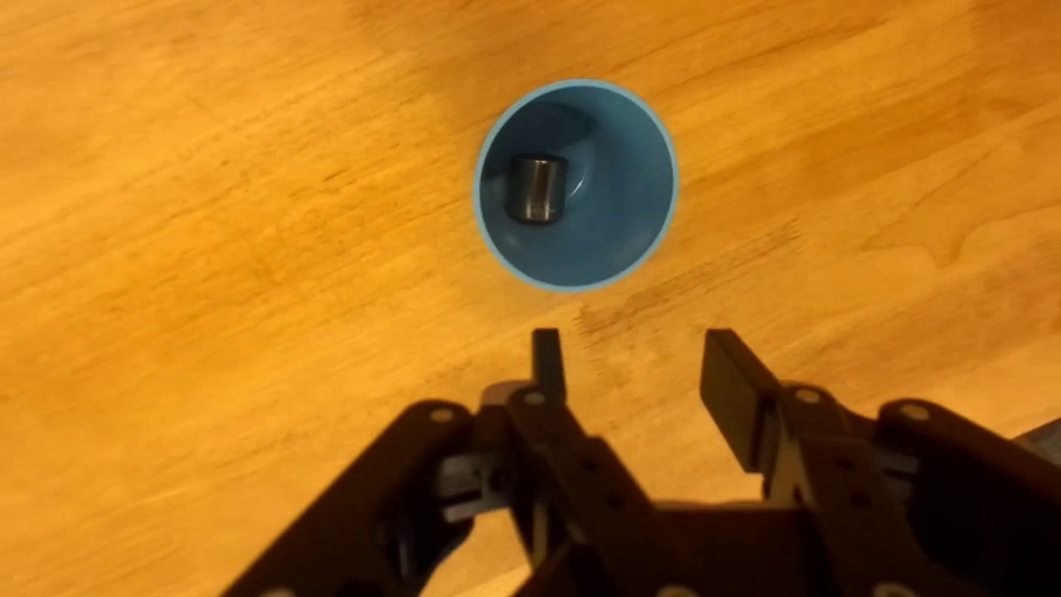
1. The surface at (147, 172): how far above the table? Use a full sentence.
The surface at (147, 172) is 0.000 meters above the table.
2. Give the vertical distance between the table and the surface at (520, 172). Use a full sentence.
Measured up from the table, the surface at (520, 172) is at 0.027 meters.
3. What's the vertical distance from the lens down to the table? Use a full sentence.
The lens's height over the table is 0.296 meters.
